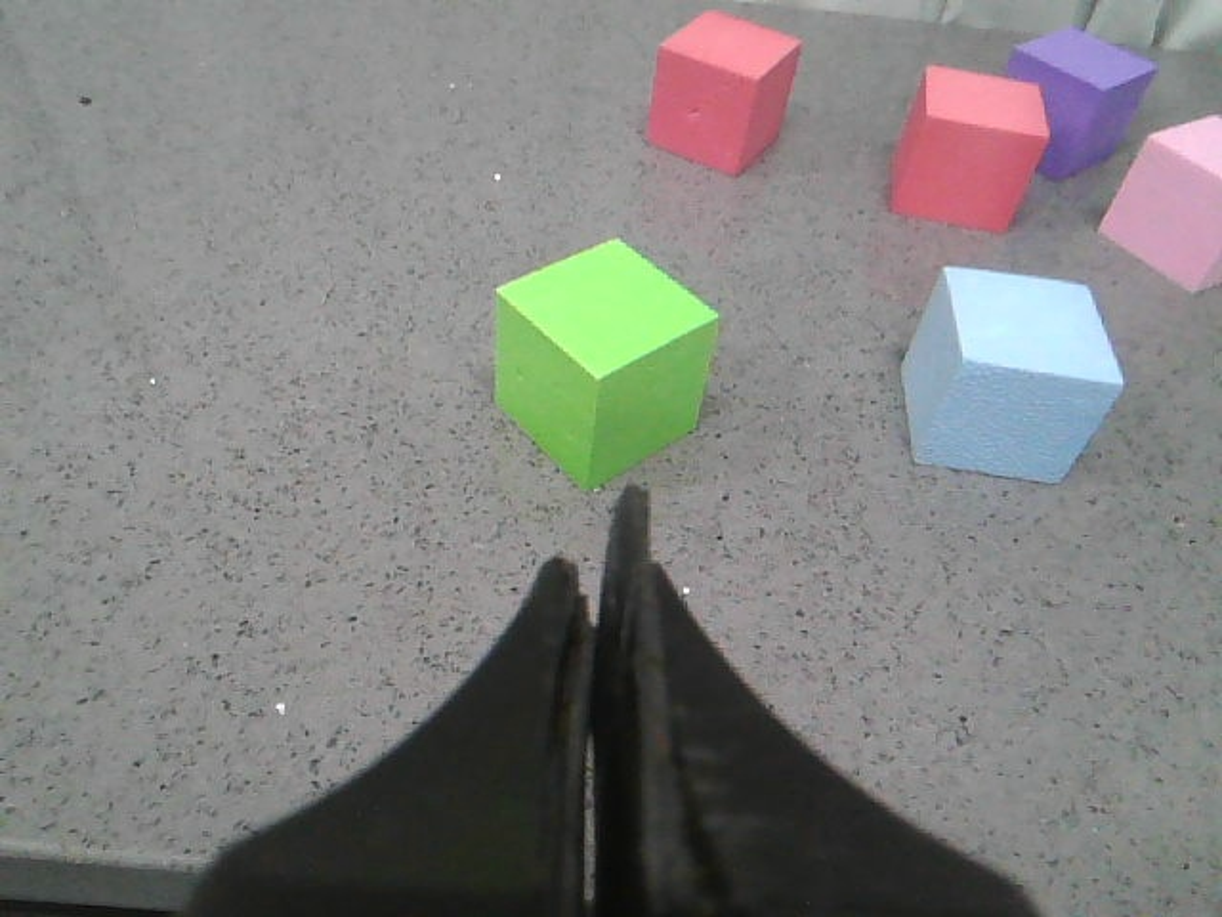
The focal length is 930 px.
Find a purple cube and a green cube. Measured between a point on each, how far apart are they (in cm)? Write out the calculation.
Purple cube: pixel (1093, 81), depth ≈ 51.7 cm
Green cube: pixel (604, 344), depth ≈ 32.7 cm
Offset across the image ≈ 31.0 cm
Depth offset = 51.7 - 32.7 = 19.0 cm
Total distance = √(offset across the image² + depth offset²) = √(31.0² + 19.0²) = 36.4 cm
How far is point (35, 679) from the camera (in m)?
0.29
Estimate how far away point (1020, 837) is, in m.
0.28
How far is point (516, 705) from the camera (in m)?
0.08
